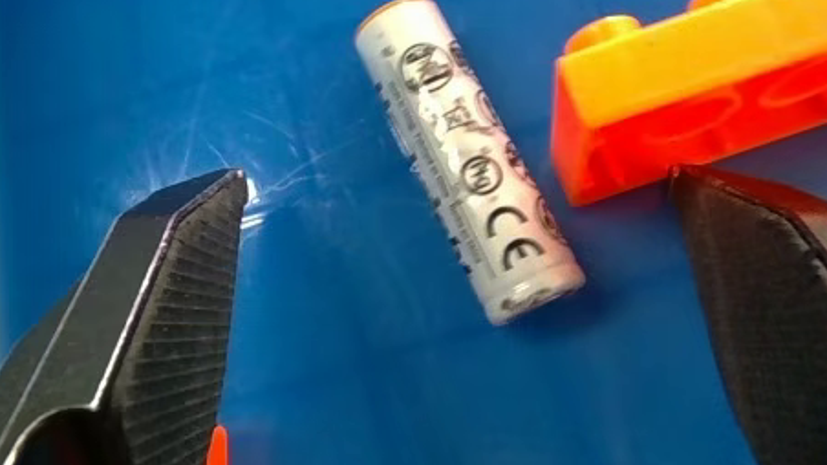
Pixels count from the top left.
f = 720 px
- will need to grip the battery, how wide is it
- 0.6 inches.
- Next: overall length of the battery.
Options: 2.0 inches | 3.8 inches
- 2.0 inches
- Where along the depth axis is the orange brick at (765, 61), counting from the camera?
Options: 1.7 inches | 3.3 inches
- 3.3 inches
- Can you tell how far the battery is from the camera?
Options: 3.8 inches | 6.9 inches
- 3.8 inches
